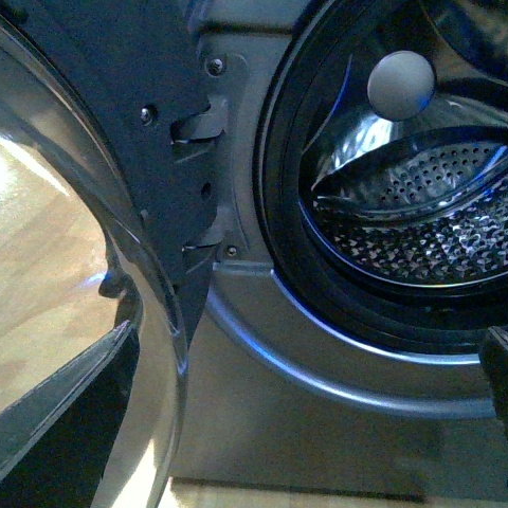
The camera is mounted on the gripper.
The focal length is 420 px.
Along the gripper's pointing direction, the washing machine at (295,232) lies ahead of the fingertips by 253 millimeters.
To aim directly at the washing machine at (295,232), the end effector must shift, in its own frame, down.
